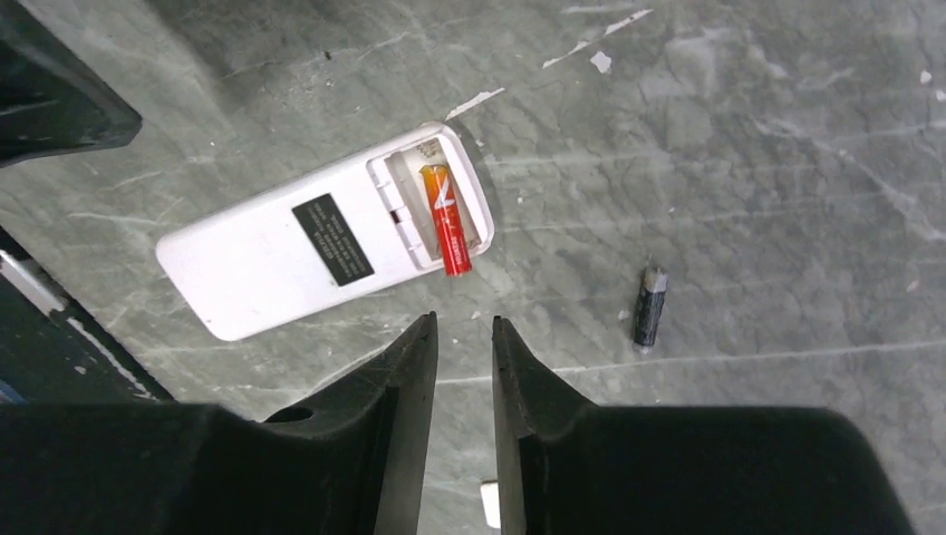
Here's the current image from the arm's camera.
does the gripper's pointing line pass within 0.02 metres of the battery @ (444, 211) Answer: Yes.
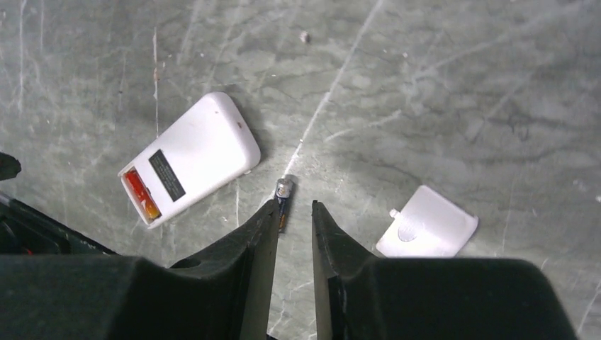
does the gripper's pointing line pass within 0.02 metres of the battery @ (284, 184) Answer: No.
